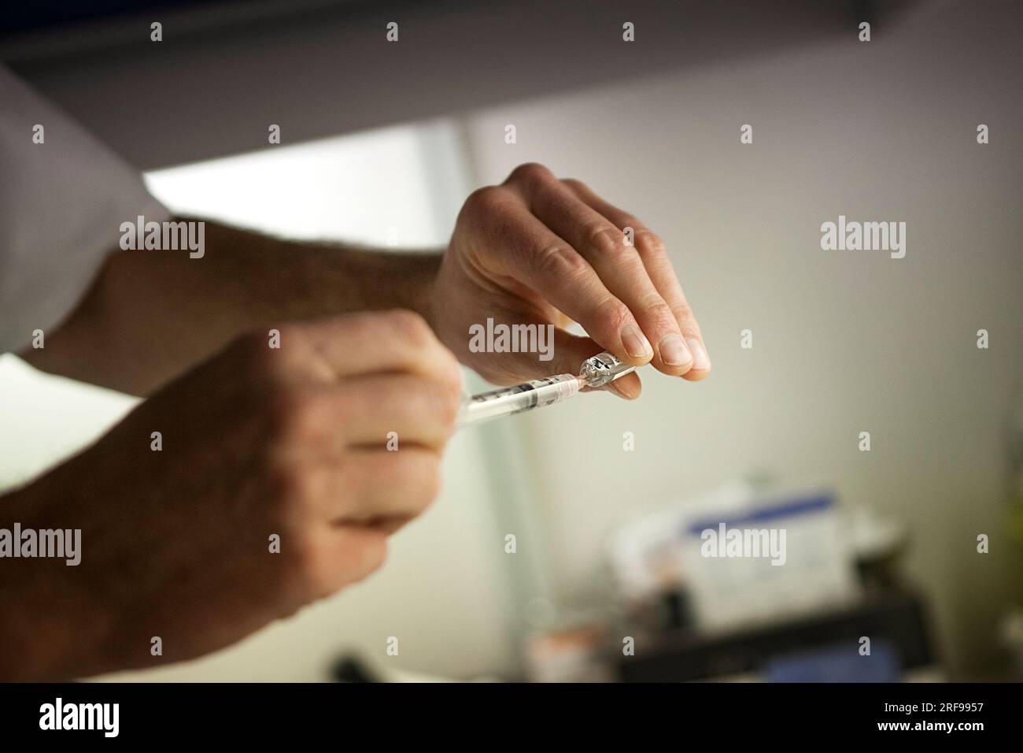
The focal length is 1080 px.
The syringe is at a depth of 0.50 m.
Depth comparison of the point at x=267, y=410 and the point at x=666, y=350: the farther is the point at x=666, y=350.
distance from the point at x=53, y=168 to the syringe seen at x=542, y=389 is roughly 0.43 m
Along the camera's viewing axis, the point at x=53, y=168 is 0.73 m out.
